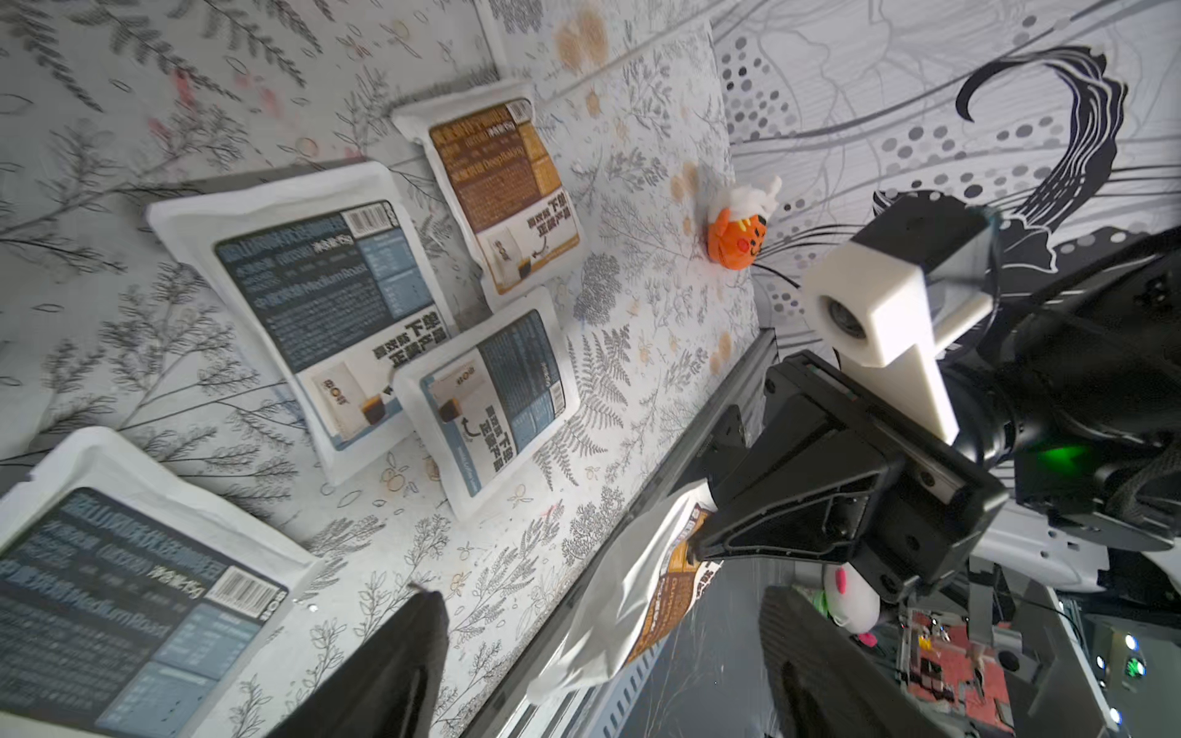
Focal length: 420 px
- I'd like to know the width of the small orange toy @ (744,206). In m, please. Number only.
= 0.069
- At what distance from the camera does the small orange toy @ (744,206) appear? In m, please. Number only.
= 0.472
